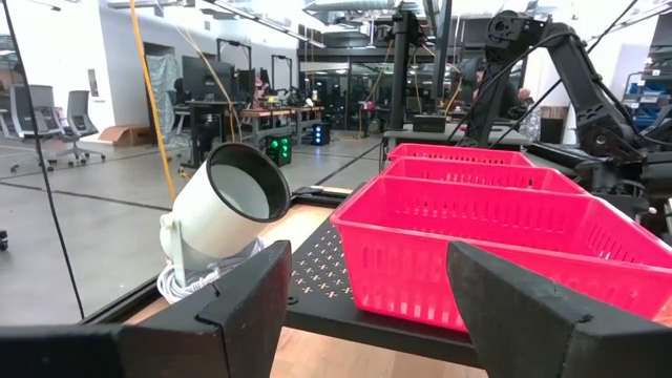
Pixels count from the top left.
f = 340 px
Ranking the spot at (42, 233) and the spot at (119, 139) by depth, the farther comes out as the spot at (119, 139).
The distance between the lens and the spot at (12, 139) is 4.87 m.
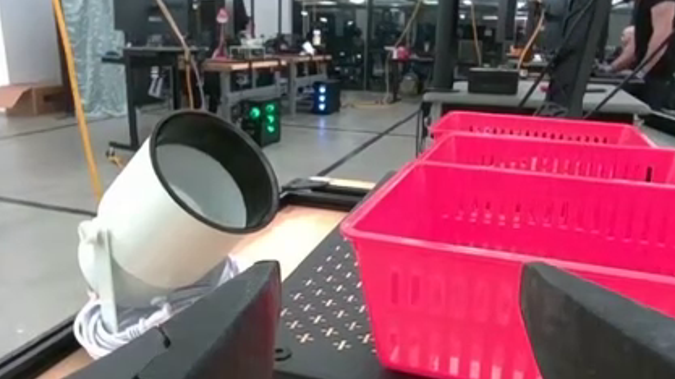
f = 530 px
Ranking the spot at (73, 342) and the spot at (38, 46) by depth, the farther comes out as the spot at (38, 46).
The distance between the lens and the spot at (36, 175) is 3.98 m.
